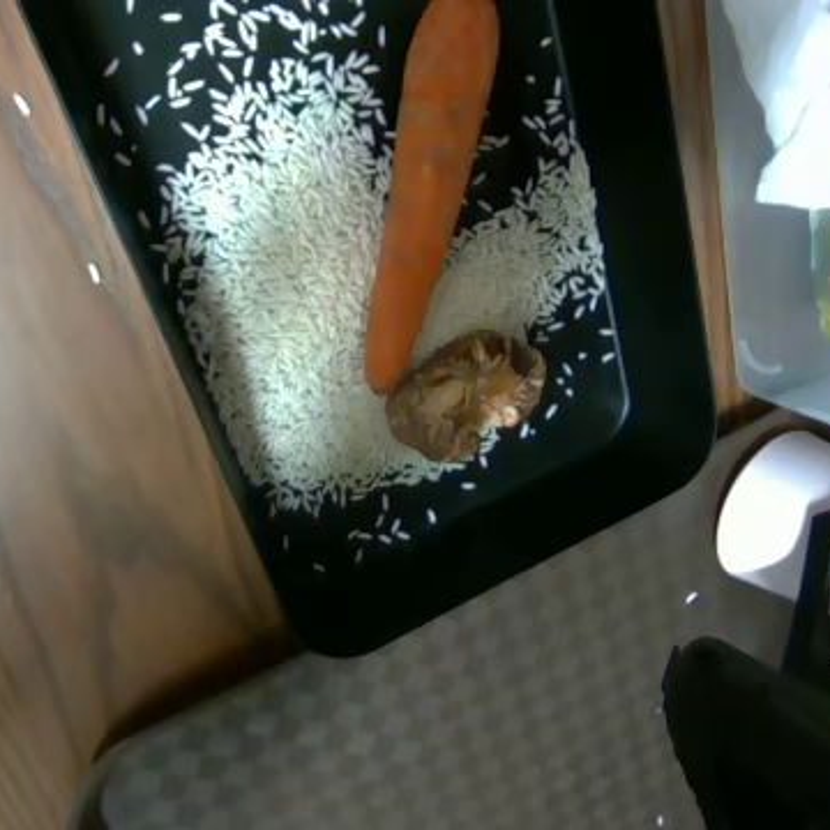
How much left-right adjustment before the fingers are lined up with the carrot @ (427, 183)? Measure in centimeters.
For the carrot @ (427, 183): 3.7 centimeters right.
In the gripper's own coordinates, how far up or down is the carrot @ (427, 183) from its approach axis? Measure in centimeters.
Go 3.3 centimeters up.
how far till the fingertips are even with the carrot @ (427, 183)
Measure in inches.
About 7.3 inches.
